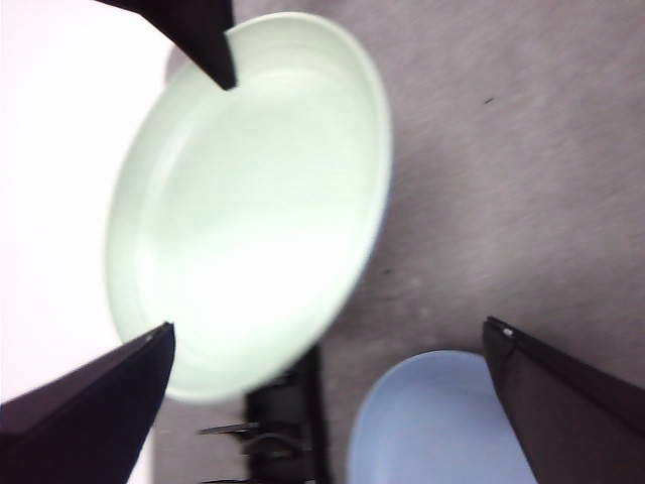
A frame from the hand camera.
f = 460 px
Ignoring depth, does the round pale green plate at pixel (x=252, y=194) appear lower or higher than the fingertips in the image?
higher
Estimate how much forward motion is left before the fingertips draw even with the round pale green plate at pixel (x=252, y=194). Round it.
~6 inches
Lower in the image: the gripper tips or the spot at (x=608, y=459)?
the spot at (x=608, y=459)
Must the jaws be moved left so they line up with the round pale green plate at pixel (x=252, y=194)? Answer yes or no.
yes
